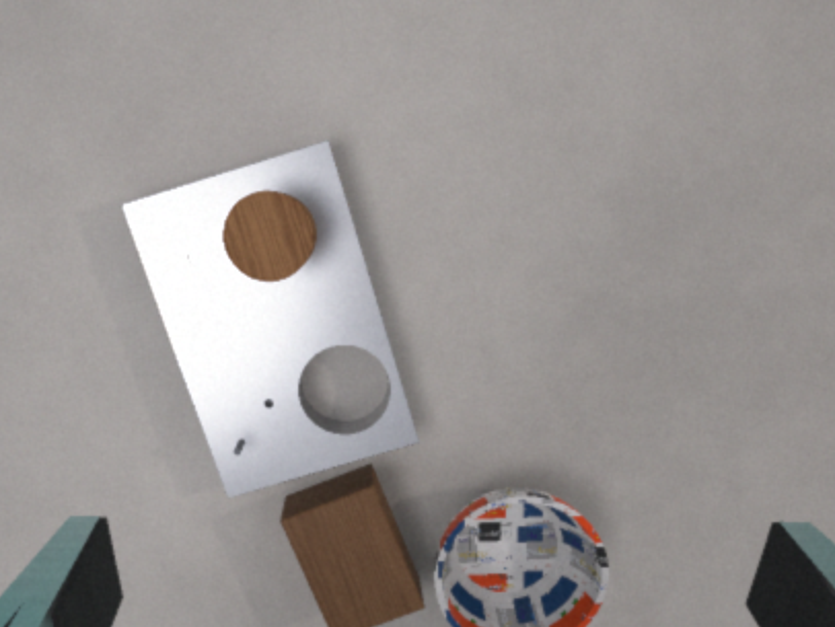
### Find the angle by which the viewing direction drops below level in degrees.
81

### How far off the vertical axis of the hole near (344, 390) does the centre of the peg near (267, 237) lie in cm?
9.8

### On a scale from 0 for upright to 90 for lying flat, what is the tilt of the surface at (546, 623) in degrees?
14

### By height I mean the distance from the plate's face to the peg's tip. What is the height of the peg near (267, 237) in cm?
4.1

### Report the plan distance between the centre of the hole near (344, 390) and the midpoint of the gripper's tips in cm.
5.6

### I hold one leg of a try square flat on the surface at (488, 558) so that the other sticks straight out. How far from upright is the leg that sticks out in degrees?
0

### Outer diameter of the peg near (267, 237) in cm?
4.6

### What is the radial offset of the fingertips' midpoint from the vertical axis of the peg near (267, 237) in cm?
6.5

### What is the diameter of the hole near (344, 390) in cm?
5.4

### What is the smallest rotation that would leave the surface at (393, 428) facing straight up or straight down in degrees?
0

